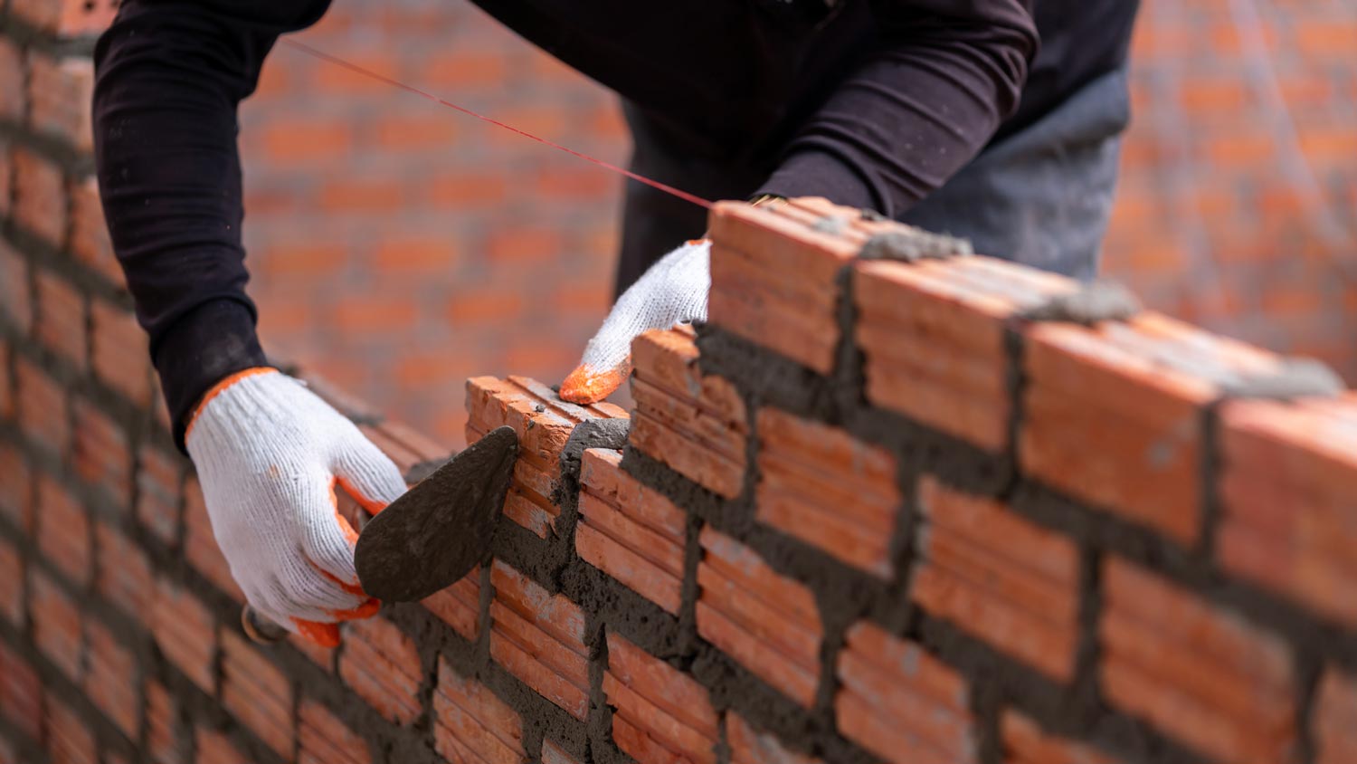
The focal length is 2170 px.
Prompt: How far back from the lens is the brick located at column 998, row 578? [centimeters]
Response: 92.3

Prompt: Of the orange brick located at column 759, row 616 and the white knit glove located at column 288, row 498, which has the smaller depth?
Response: orange brick

Prompt: The spot at column 1297, row 516 vs the spot at column 745, row 575, which is nearer the lens?
Response: spot at column 1297, row 516

Prompt: Depth to the metal trowel located at column 428, row 528, please. [centimeters]
Response: 116.2

Prompt: Estimate the camera's range to the spot at column 1130, row 505. [centimeters]
Response: 86.8

Prompt: is the camera less than 200 centimetres away from the spot at column 127, row 533
Write 1 for yes and 0 for no.
Response: 1

